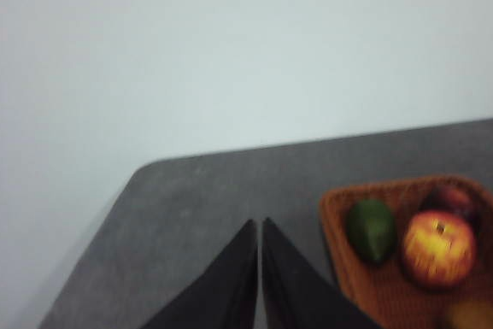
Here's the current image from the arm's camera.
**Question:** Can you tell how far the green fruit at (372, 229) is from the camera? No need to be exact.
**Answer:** It's 43 centimetres away.

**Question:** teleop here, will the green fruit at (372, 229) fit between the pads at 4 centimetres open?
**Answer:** no

